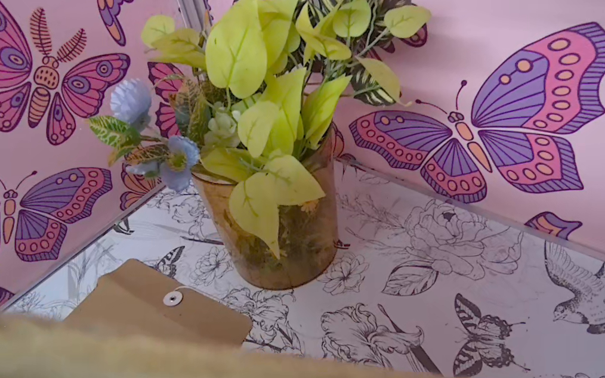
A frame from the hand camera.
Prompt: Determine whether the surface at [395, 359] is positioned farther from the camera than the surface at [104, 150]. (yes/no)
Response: No

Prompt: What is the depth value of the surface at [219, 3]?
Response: 68.6 centimetres

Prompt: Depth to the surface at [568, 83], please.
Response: 41.3 centimetres

